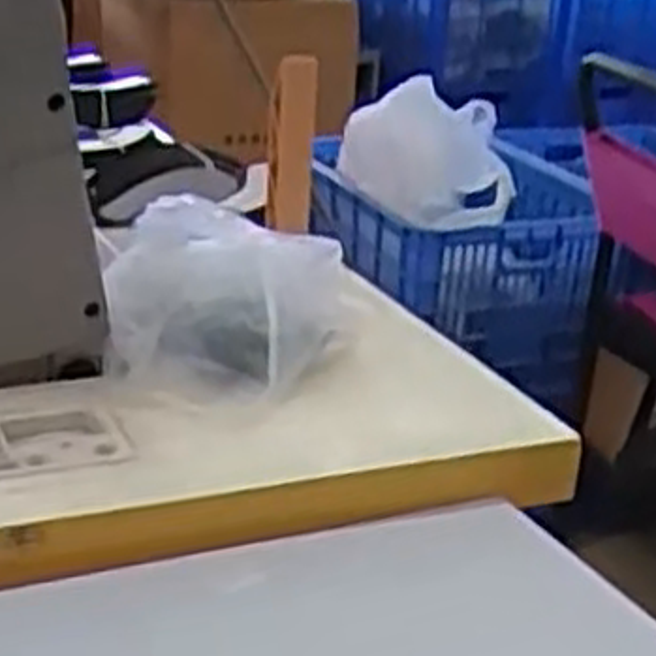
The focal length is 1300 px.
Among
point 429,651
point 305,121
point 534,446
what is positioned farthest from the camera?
point 305,121

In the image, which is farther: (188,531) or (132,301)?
(132,301)

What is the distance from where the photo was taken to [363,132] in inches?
85.25

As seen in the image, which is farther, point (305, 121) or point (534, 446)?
point (305, 121)

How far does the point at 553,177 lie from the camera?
2663mm

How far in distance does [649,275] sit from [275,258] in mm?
1488

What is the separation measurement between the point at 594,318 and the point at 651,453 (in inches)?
15.93

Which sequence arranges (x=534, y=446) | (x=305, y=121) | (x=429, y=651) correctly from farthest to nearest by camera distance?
(x=305, y=121) → (x=534, y=446) → (x=429, y=651)

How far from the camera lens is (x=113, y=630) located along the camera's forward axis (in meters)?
0.729

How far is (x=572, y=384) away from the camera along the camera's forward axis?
230.9 cm

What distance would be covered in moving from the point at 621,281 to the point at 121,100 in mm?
930

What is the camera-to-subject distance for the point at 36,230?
0.866m

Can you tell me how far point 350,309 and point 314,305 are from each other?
0.102 m

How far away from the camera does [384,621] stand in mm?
755

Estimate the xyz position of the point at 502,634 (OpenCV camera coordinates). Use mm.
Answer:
(102, 179, 755)

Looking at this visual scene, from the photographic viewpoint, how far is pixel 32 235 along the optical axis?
863 millimetres

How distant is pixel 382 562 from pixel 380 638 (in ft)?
0.166

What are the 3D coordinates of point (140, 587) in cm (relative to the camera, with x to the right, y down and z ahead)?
(-10.9, 15.0, 74.1)

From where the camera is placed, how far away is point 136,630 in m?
0.732

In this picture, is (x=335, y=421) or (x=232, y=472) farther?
(x=335, y=421)

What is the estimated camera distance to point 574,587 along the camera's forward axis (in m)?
0.766

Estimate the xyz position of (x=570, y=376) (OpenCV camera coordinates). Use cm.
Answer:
(42.0, 8.8, 230.1)

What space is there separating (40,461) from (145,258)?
0.218m
